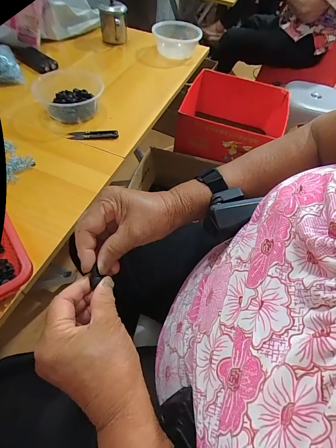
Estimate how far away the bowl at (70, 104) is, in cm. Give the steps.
Edges: (31, 88), (104, 88)
Physical size ≈ 15.9 cm
Size in pixels = 104 − 31 = 73 px
Focal length ≈ 260 px
Distance from the camera = focal length × physical size / size in pixels = 260 × 15.9 / 73 = 56.6 cm
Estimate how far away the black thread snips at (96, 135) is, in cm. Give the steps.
Edges: (68, 137), (118, 134)
Physical size ≈ 10.5 cm
Size in pixels = √((118 − 68)² + (137 − 134)²) = 50 px
Distance from the camera = focal length × physical size / size in pixels = 260 × 10.5 / 50 = 54.6 cm
